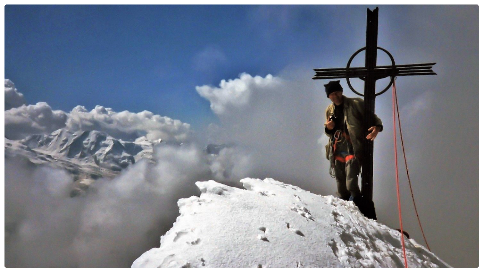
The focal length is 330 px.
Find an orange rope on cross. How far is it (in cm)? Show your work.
Position in the image: (397, 175)
Opposite edges: (392, 83), (405, 266)
Size in the image = √((405 − 392)² + (266 − 83)²) = 183 px
Actual size ≈ 233.4 cm
Depth = focal length × actual size ÷ size in the image = 330 × 233.4 ÷ 183 = 420.9 cm
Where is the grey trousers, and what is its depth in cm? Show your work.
Position in the image: (347, 178)
Opposite edges: (346, 161), (348, 199)
Size in the image = √((348 − 346)² + (199 − 161)²) = 38 px
Actual size ≈ 54.8 cm
Depth = focal length × actual size ÷ size in the image = 330 × 54.8 ÷ 38 = 475.9 cm
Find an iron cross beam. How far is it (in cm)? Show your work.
Position in the image: (370, 95)
Opposite edges: (366, 216), (376, 7)
Size in the image = √((376 − 366)² + (216 − 7)²) = 209 px
Actual size ≈ 291.6 cm
Depth = focal length × actual size ÷ size in the image = 330 × 291.6 ÷ 209 = 460.4 cm
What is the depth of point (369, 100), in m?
4.684
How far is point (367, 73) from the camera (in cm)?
464.8
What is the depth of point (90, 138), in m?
4.784
